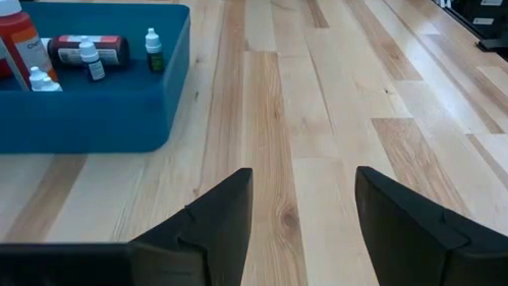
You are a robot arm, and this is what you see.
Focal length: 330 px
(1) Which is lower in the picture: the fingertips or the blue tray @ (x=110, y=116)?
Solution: The fingertips are lower in the picture.
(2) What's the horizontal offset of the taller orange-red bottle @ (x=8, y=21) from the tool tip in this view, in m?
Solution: Around 0.255 metres left.
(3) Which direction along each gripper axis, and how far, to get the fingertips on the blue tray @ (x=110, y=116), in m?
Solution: The gripper should go 0.141 metres left, 0.025 metres down and 0.146 metres forward.
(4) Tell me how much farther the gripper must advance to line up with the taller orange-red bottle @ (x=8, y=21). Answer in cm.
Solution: 21.3 centimetres ahead.
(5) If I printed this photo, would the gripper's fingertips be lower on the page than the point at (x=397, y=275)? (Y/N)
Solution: N.
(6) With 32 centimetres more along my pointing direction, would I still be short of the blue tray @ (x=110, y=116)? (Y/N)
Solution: N.
